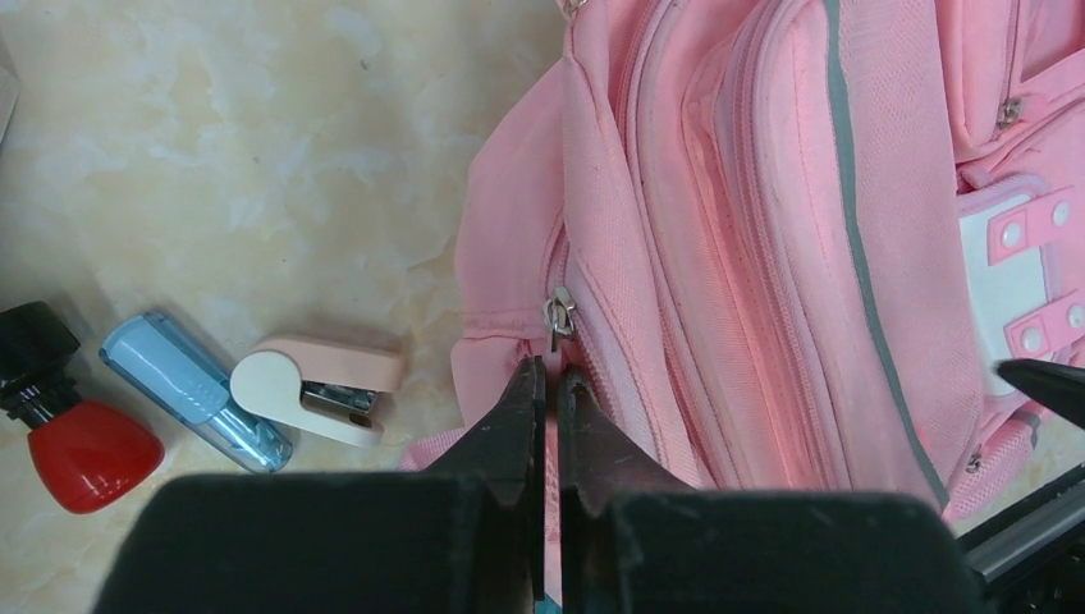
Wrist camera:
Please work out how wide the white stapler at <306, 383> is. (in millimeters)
approx. 37 mm
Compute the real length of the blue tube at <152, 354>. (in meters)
approx. 0.085 m
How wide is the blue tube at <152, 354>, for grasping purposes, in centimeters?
approx. 2.6 cm
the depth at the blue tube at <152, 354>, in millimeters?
approx. 217 mm
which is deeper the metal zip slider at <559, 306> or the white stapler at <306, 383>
the white stapler
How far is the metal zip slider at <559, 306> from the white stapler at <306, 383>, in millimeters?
approx. 145 mm
